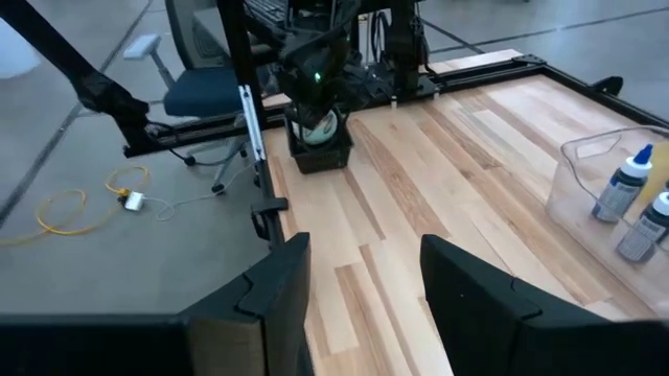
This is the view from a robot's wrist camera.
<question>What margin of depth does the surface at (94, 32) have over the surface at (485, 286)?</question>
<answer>388.5 centimetres.</answer>
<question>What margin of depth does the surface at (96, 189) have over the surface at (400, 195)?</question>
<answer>158.6 centimetres.</answer>
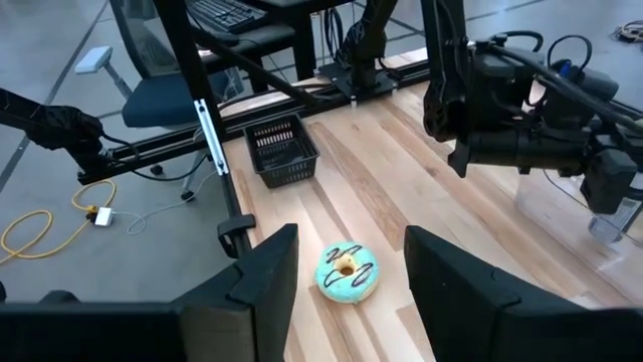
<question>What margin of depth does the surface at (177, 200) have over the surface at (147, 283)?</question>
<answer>40.9 centimetres.</answer>
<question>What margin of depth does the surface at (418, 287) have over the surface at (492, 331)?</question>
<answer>3.4 centimetres.</answer>
